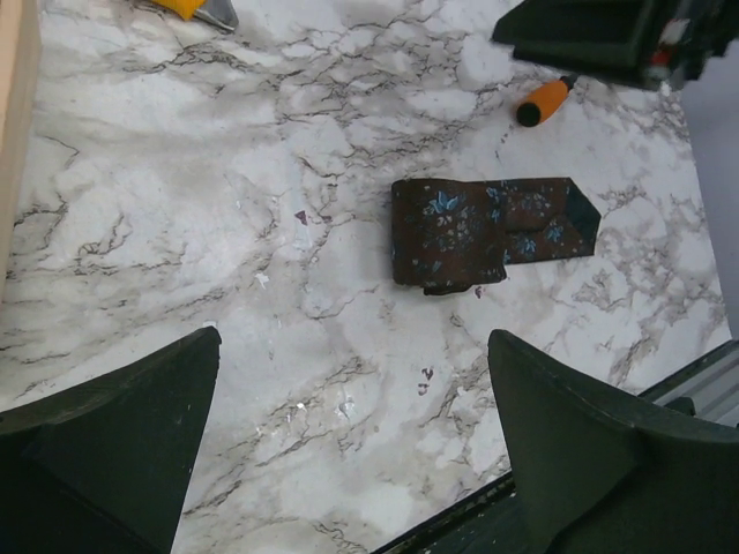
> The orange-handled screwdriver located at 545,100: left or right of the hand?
right
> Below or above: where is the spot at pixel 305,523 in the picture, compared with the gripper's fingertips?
below
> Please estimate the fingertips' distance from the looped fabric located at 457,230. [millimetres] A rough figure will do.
133 mm
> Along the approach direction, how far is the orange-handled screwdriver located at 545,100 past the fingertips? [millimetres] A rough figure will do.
290 mm
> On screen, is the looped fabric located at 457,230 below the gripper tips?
no
